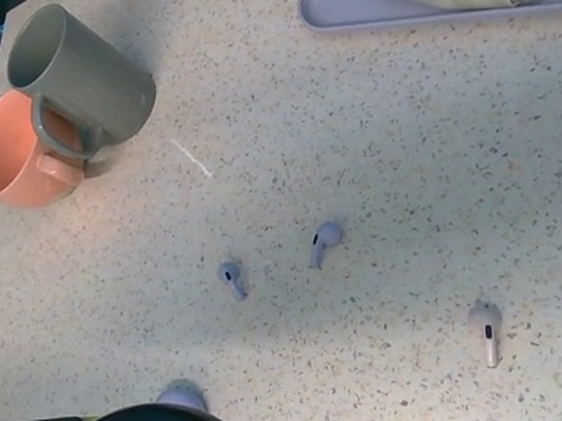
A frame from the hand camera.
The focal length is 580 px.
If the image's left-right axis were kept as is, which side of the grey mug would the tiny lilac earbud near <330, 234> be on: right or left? right
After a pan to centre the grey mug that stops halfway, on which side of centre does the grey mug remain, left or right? left
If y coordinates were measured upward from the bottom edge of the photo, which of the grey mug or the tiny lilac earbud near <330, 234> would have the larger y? the grey mug
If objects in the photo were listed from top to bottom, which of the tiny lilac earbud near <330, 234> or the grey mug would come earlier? the grey mug
